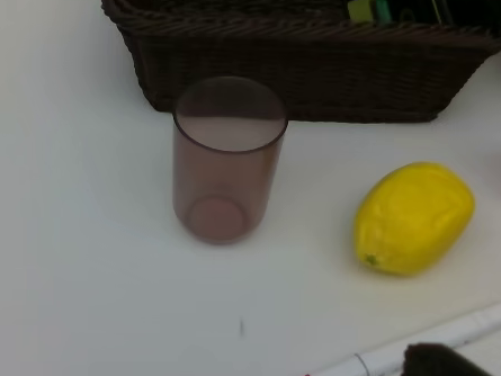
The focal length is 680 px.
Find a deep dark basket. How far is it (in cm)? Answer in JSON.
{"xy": [206, 2], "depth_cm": 62.4}
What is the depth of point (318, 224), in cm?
47.0
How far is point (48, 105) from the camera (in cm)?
54.2
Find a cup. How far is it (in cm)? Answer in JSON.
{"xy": [231, 121], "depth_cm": 39.8}
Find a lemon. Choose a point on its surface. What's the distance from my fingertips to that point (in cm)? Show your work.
Where the fingertips would meet: pixel (185, 369), depth ≈ 12.4 cm
Lemon: pixel (415, 211), depth ≈ 41.0 cm
Forward = object depth - fingertip depth = 41.0 - 12.4 = 28.6 cm
Right of the fingertips ≈ 14.5 cm
Down from the fingertips ≈ -2.6 cm
Total distance = √(forward² + right² + down²) = √(28.6² + 14.5² + (-2.6)²) = 32.2 cm
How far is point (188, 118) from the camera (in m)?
0.397
